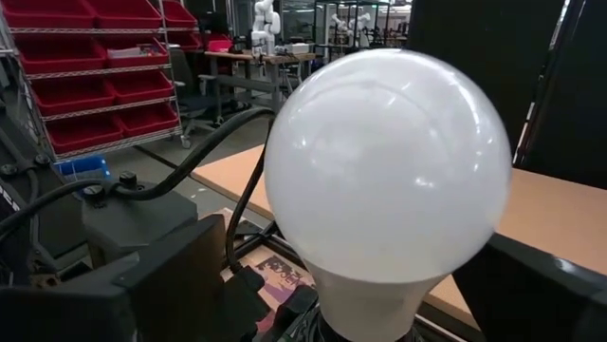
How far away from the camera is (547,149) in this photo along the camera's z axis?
0.96 m

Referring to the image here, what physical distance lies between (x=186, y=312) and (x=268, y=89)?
3.45m

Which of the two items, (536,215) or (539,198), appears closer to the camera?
(536,215)

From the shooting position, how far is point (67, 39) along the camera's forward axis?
2.47m

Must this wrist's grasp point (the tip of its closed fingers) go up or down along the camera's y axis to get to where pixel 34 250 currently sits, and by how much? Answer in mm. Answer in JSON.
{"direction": "down", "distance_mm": 38}

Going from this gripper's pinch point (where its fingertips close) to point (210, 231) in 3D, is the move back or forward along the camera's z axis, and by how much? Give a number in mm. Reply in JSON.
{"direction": "back", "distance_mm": 18}

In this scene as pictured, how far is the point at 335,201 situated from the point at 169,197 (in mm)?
171

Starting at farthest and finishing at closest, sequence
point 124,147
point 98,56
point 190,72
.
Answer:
1. point 190,72
2. point 124,147
3. point 98,56

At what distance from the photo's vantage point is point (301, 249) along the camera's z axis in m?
0.07

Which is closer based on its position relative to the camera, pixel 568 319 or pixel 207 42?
pixel 568 319

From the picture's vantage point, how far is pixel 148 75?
2.98 m

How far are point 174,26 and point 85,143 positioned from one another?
1719 mm

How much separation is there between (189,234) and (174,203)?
0.12 m

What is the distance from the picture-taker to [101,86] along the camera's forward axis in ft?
9.00

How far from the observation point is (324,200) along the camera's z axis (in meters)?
0.06

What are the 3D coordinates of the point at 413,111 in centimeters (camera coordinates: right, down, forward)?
(2.1, -1.2, 6.0)

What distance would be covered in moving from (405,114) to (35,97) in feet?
10.53

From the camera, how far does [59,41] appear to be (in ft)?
7.97

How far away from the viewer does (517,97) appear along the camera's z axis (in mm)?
985

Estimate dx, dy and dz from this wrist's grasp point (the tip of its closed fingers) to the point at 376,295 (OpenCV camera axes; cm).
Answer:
(0.6, 1.1, -3.6)

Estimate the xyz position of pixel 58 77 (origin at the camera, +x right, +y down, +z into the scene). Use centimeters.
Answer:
(-197.5, -75.7, 241.5)

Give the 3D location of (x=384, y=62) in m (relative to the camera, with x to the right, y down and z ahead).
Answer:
(0.017, -0.024, 0.067)

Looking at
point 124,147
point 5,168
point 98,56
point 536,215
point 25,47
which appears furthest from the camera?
point 124,147

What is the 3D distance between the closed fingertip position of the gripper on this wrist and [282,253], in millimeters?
555

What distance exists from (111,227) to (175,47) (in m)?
3.58

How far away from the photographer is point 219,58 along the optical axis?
145.03 inches

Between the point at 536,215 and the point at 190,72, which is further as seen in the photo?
the point at 190,72
